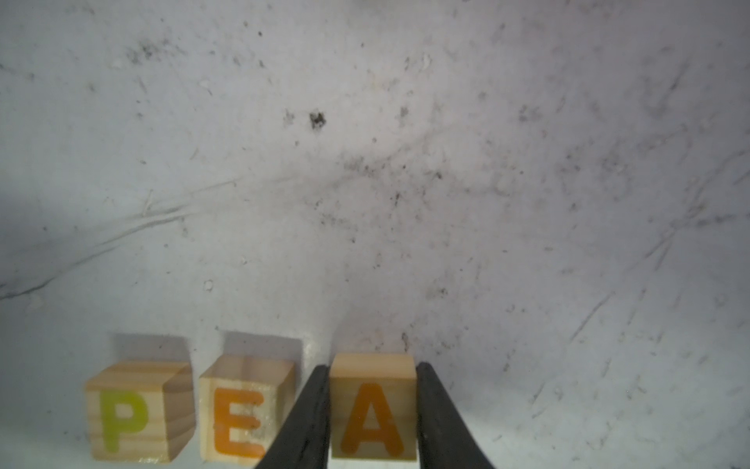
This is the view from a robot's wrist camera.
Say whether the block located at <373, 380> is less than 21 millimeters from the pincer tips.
yep
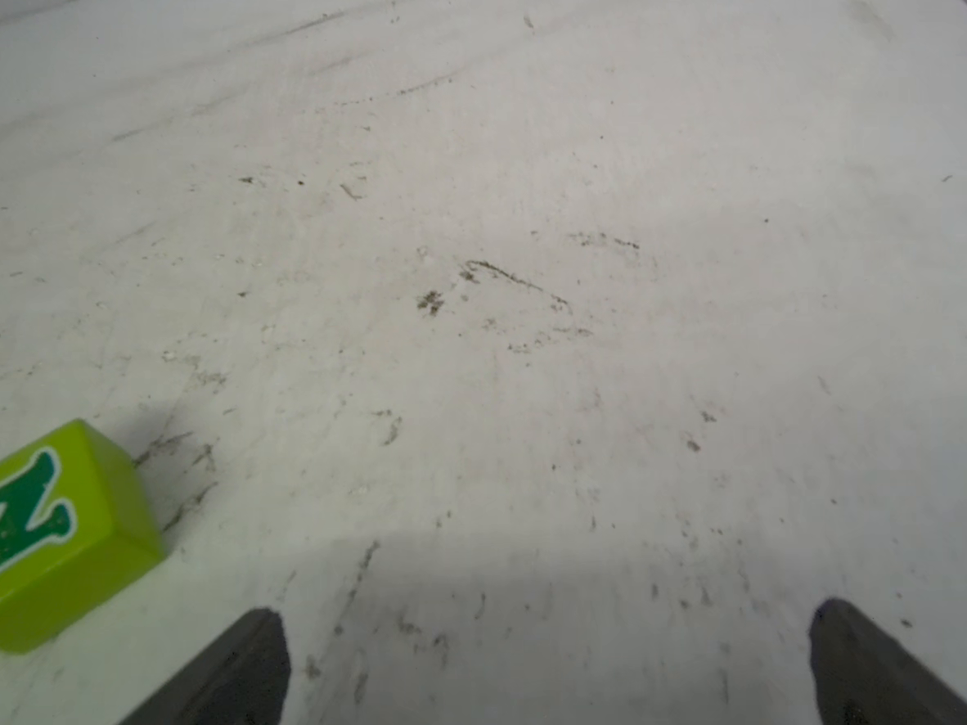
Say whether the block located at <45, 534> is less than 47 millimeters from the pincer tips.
nope
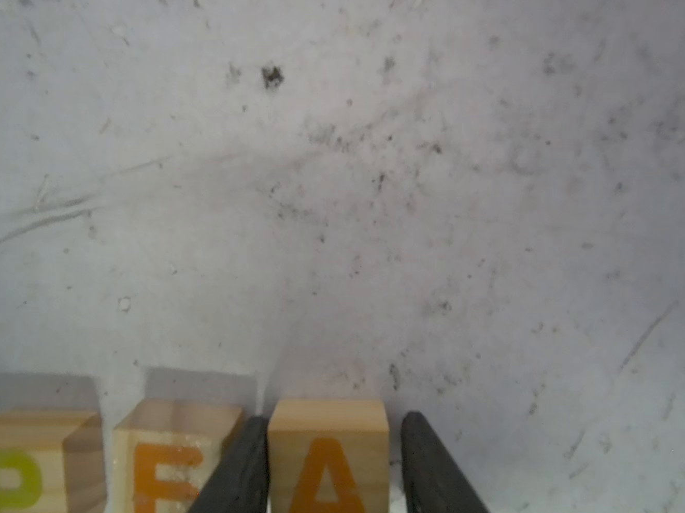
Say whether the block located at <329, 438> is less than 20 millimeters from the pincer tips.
yep
